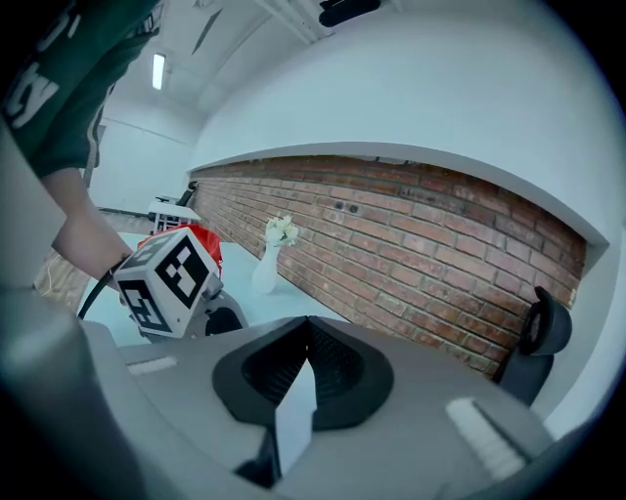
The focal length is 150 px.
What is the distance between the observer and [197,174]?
249.3 cm

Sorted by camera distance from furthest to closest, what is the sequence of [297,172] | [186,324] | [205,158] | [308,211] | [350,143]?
[205,158] > [297,172] > [308,211] > [350,143] > [186,324]

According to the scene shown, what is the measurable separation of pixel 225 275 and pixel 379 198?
2.431 ft

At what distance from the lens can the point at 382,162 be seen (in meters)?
0.54

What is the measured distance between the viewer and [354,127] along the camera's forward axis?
0.47m

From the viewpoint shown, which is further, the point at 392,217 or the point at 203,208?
the point at 203,208

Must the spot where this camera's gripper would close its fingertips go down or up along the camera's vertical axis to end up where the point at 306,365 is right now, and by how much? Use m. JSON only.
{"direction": "down", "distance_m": 0.245}

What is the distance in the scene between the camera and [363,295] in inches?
21.89

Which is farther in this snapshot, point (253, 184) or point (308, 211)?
point (253, 184)

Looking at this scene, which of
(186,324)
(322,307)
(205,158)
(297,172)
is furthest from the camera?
(205,158)

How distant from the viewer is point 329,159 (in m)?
0.69

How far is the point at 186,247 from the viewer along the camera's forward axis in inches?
4.52

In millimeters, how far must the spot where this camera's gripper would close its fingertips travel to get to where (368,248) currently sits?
515

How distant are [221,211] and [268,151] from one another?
907 millimetres

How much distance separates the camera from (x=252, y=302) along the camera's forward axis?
1.664ft

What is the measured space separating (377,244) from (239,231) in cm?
102.4

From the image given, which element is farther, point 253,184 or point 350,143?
point 253,184

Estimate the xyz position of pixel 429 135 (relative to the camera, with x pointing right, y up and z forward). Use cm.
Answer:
(37.3, 34.9, 32.3)

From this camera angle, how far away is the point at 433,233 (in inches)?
16.91

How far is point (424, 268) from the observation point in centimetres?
44.1

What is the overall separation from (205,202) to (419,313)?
245.9cm

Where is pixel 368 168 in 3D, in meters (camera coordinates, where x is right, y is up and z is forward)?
(0.249, 0.338, 0.577)

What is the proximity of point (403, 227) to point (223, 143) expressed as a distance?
1905mm

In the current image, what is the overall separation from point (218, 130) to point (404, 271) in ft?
8.64

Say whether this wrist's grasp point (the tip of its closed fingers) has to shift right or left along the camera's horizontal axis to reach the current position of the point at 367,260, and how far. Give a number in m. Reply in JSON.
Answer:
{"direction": "right", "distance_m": 0.229}

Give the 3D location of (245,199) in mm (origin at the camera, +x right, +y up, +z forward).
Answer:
(-537, 380, 1122)

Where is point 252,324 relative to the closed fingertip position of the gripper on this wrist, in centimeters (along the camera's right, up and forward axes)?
(-16.8, -18.5, 29.3)
